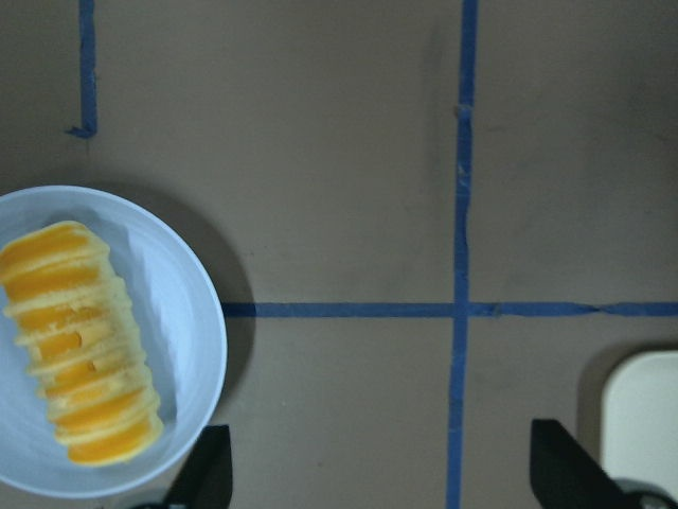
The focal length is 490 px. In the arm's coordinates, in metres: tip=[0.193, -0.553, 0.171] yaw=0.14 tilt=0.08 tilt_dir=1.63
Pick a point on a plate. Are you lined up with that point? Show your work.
Plate: at (175, 301)
Going straight down, the gripper lands at: (358, 332)
Offset right in the image ≈ -0.123 m
Offset up in the image ≈ 0.024 m
Image right, in the arm's axes = (cos(yaw), sin(yaw)) = (cos(0.14), sin(0.14)) = (0.990, 0.140)
Image up, in the arm's axes = (-sin(yaw), cos(yaw)) = (-0.140, 0.990)
Move = offset right · image right + offset up · image up = -0.123 · (0.990, 0.140) + 0.024 · (-0.140, 0.990) = (-0.125, 0.007) m
Goal = tip + move = (0.193, -0.553) + (-0.125, 0.007) = (0.068, -0.546) m
Distance to move = √((-0.125)² + 0.007²) = 0.125 m
Lined up (within 0.02 m)? 0.125 ≥ 0.02, so no
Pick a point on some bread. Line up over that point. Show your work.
Bread: at (69, 306)
Going straight down, the gripper lands at: (358, 332)
Offset right in the image ≈ -0.172 m
Offset up in the image ≈ 0.027 m
Image right, in the arm's axes = (cos(yaw), sin(yaw)) = (cos(0.14), sin(0.14)) = (0.990, 0.140)
Image up, in the arm's axes = (-sin(yaw), cos(yaw)) = (-0.140, 0.990)
Move = offset right · image right + offset up · image up = -0.172 · (0.990, 0.140) + 0.027 · (-0.140, 0.990) = (-0.174, 0.003) m
Goal = tip + move = (0.193, -0.553) + (-0.174, 0.003) = (0.019, -0.550) m
Distance to move = √((-0.174)² + 0.003²) = 0.174 m
Lined up before the move (within 0.02 m)? 0.174 ≥ 0.02, so no
